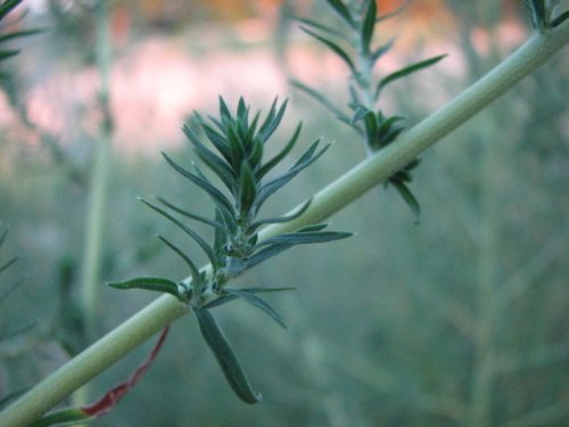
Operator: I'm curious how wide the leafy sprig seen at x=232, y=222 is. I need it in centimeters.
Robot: 3.0 centimeters.
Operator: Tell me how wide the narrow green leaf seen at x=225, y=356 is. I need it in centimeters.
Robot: 0.3 centimeters.
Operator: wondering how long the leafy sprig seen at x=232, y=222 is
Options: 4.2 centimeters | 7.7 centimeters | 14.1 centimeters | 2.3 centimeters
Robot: 4.2 centimeters
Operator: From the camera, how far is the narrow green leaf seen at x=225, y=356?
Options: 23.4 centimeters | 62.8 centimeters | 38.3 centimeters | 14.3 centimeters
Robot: 14.3 centimeters
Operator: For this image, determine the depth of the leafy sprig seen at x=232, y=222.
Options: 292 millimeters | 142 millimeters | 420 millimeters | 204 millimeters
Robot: 142 millimeters
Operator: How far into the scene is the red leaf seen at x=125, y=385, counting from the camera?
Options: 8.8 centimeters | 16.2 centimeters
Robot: 16.2 centimeters
